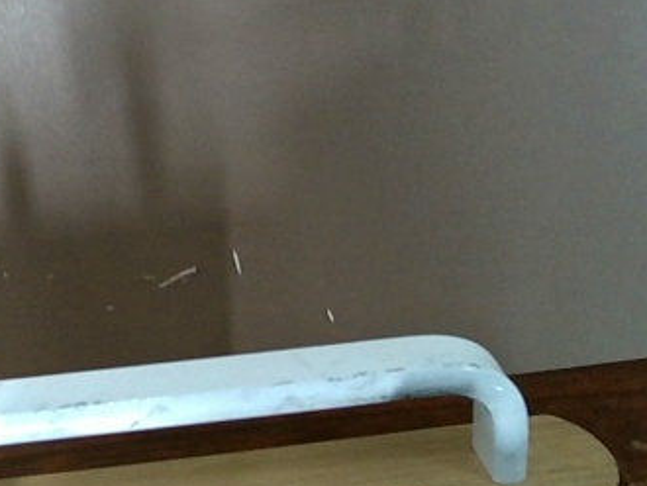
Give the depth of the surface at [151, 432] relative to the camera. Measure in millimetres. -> approx. 202 mm
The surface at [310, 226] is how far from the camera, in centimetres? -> approx. 30.3 cm
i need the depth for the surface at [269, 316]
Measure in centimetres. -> approx. 31.7 cm
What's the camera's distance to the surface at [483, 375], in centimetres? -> approx. 17.1 cm
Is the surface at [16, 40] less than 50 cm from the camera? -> yes
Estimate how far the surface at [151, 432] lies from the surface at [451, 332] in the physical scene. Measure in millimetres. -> approx. 169 mm
